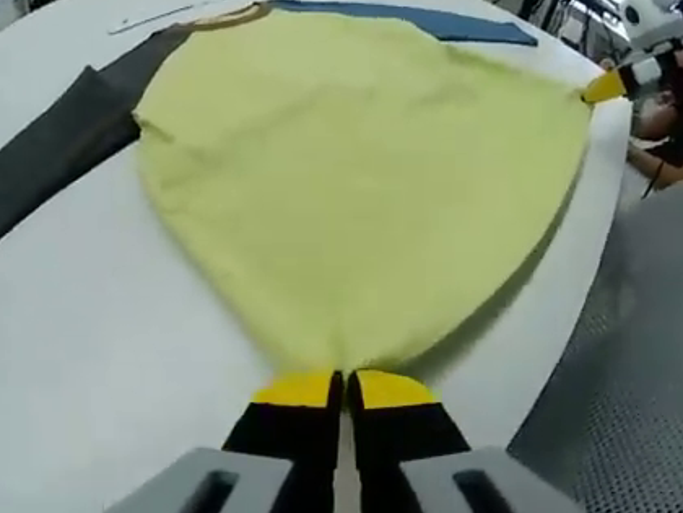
(1) Point (431, 166) and point (150, 390): which is further from the camera?
Solution: point (431, 166)
(2) distance from camera to point (261, 103)?
Solution: about 228 millimeters
(3) Depth to point (230, 101), please.
Solution: about 226 millimeters
